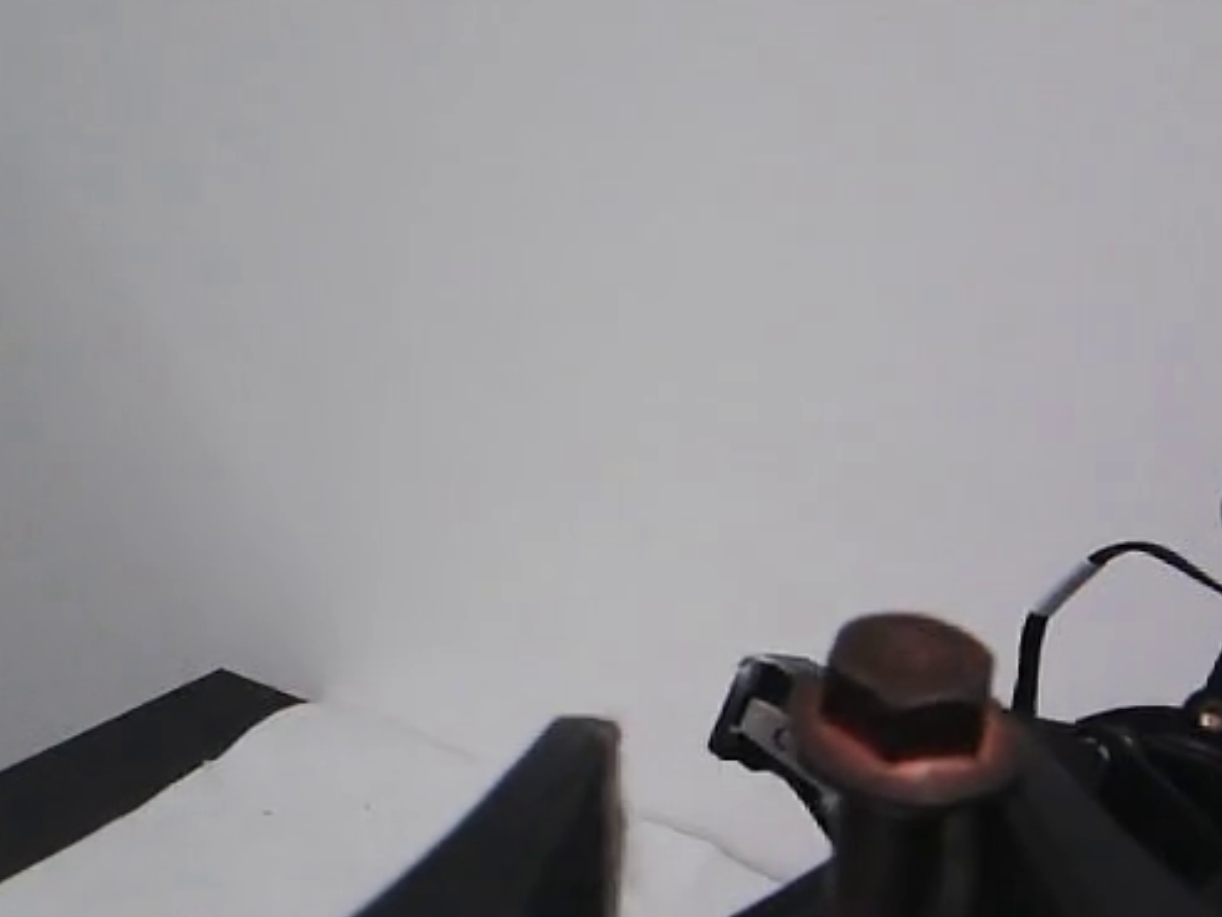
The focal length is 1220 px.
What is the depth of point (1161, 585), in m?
0.59
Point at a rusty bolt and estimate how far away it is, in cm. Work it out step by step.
Position in the image: (910, 677)
Endpoints: (826, 677), (989, 700)
Apparent size = √((989 − 826)² + (700 − 677)²) = 165 px
Actual size ≈ 1.2 cm
Depth = focal length × actual size / apparent size = 1220 × 1.2 / 165 = 8.9 cm
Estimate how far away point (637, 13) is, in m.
0.58
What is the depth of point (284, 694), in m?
0.76
